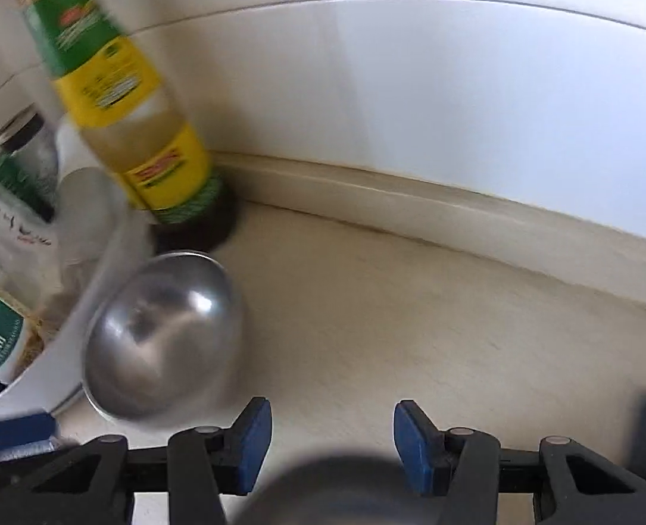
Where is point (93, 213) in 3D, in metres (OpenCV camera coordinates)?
(-0.179, -0.041, 0.313)

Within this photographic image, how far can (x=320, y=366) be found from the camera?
25.8cm

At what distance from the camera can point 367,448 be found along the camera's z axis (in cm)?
22.0

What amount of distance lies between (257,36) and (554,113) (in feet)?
0.561

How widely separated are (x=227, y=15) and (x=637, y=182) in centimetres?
24.7

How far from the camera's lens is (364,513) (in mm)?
197

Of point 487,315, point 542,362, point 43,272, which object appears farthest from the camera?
point 43,272

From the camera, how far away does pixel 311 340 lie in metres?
0.271

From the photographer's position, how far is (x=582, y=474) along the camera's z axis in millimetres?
69

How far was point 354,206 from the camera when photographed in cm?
30.4

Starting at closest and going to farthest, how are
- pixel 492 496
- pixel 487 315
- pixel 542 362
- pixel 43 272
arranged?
pixel 492 496
pixel 542 362
pixel 487 315
pixel 43 272

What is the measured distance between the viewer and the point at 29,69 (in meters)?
0.384

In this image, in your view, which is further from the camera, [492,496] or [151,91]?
[151,91]

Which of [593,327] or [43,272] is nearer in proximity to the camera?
[593,327]

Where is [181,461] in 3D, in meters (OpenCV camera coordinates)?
(-0.027, 0.037, 0.075)

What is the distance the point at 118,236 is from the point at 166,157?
7.1 centimetres

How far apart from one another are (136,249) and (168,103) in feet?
0.375

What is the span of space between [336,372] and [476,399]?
82 millimetres

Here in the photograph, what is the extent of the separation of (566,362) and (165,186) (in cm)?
27.5

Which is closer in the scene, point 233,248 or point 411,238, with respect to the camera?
point 411,238

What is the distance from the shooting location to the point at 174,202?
29.9 centimetres

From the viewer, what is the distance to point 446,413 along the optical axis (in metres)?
0.219

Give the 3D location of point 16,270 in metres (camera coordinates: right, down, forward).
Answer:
(-0.221, 0.000, 0.265)
